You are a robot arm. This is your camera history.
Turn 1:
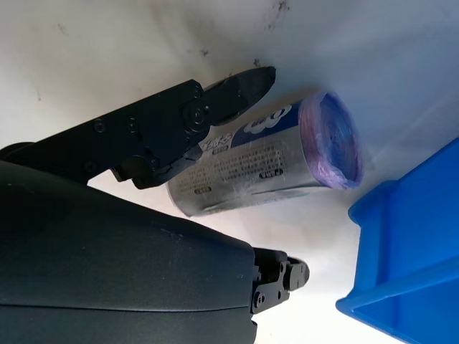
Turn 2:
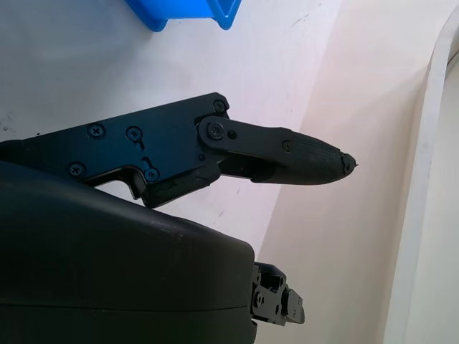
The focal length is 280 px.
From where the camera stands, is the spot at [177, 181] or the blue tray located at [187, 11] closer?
The spot at [177, 181]
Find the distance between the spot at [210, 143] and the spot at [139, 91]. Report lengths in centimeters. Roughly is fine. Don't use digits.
Sixteen centimetres
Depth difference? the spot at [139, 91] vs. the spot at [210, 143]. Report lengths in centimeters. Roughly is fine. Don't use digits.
Fourteen centimetres
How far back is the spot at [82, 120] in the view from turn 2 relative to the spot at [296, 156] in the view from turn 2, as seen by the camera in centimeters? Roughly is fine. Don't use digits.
Nine centimetres
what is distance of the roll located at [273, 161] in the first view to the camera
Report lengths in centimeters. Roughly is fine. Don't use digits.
Thirteen centimetres
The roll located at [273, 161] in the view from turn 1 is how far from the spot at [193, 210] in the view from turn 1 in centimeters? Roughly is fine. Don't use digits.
Seven centimetres
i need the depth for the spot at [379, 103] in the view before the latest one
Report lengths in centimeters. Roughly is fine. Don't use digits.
Fifteen centimetres
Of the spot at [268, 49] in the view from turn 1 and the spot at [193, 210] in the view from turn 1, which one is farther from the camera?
The spot at [193, 210] in the view from turn 1
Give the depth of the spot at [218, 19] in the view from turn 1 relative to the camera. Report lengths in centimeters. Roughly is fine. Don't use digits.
Fifteen centimetres
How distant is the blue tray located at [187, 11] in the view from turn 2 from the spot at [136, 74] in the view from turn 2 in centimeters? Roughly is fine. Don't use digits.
Six centimetres
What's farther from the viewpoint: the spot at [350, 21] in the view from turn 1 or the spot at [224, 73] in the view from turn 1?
The spot at [224, 73] in the view from turn 1
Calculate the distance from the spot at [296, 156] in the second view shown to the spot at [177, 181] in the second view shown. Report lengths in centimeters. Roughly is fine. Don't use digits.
Four centimetres
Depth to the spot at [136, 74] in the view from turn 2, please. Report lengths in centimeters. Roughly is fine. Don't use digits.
Twenty-one centimetres
